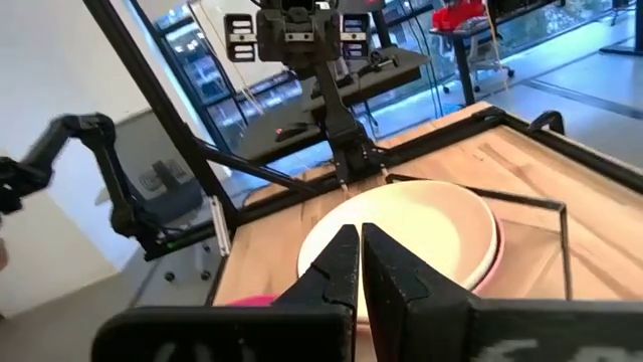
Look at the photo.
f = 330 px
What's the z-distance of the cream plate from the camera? 0.33 m.
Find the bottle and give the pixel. No bottle in this image.
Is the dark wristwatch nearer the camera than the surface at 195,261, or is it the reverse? Not in view.
